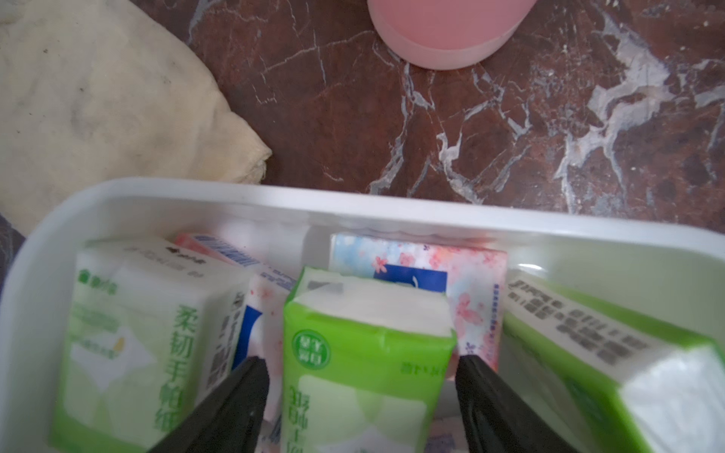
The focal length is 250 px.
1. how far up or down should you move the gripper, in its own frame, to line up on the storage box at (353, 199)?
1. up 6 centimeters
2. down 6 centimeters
1
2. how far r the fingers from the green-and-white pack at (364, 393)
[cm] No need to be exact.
2 centimeters
